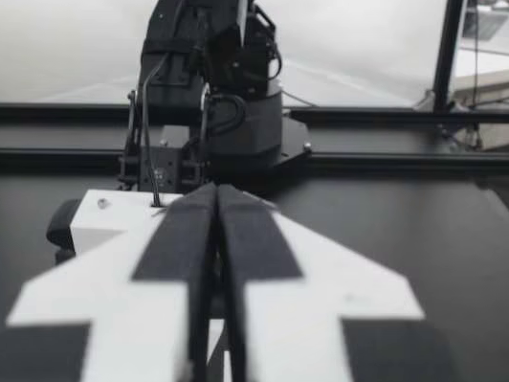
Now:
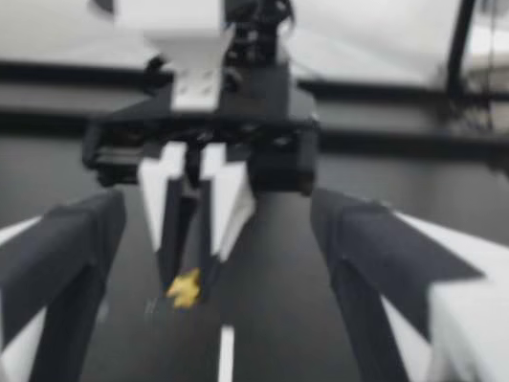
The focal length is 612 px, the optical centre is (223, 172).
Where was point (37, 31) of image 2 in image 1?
[38, 74]
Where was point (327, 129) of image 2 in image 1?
[320, 156]
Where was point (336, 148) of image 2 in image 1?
[329, 174]
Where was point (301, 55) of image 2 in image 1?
[294, 87]
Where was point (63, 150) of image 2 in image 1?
[66, 188]
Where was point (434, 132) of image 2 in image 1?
[424, 153]
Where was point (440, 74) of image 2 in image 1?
[428, 97]
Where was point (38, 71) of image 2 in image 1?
[40, 113]
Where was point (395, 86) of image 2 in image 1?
[385, 111]
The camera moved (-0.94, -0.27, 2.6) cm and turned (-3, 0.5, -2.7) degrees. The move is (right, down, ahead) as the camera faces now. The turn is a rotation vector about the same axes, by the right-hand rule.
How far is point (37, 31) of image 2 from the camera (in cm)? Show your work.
Match in image 1: (38, 74)
Lens distortion: small
Corrected for the turn = (38, 74) rotated by (3, -0.5, 2.7) degrees = (36, 32)
Shift in x = 36 - 37 = -1 px, too small to triangulate
Depth ≈ 94.4 cm
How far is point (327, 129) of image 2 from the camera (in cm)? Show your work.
Match in image 1: (320, 156)
Lens distortion: small
Corrected for the turn = (320, 156) rotated by (3, -0.5, 2.7) degrees = (316, 128)
Shift in x = 316 - 327 = -11 px
Pixels from centre = 316 - 223 = 93 px
Depth = (focal length * move right - pixels from centre * move ahead) / shift = (612 * (-0.94) - 93 * 2.6) / (-11) = (-575.28 - 241.8) / (-11) = -817.08 / (-11) = 74.3 cm
